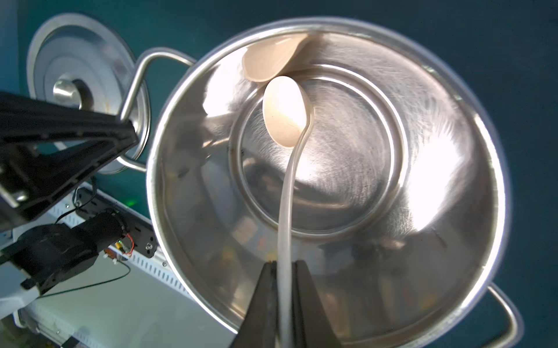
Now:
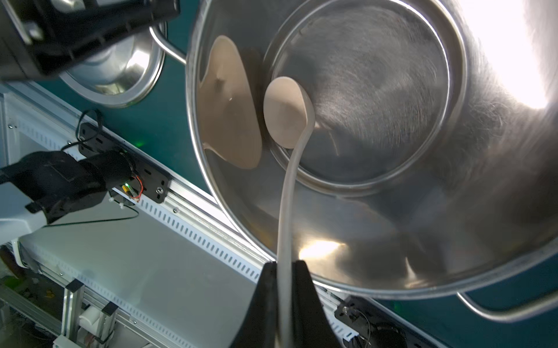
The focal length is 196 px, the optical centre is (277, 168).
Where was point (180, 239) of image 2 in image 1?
[170, 291]
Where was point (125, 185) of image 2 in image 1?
[118, 242]
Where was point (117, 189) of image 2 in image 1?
[111, 246]
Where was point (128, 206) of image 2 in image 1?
[121, 261]
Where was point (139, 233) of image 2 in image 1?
[132, 287]
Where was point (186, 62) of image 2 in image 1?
[144, 176]
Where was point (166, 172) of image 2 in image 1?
hidden
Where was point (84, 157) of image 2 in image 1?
[80, 219]
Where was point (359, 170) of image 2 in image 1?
[327, 220]
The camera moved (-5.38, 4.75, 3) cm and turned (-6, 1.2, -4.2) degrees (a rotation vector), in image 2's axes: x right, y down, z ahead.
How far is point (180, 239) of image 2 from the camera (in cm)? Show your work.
In image 1: (170, 291)
Lens distortion: small, but non-square pixels can throw off triangulation
Depth by eye ≈ 43.1 cm
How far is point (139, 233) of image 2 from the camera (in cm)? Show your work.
In image 1: (132, 287)
Lens distortion: small, but non-square pixels can throw off triangulation
Depth by eye ≈ 45.5 cm
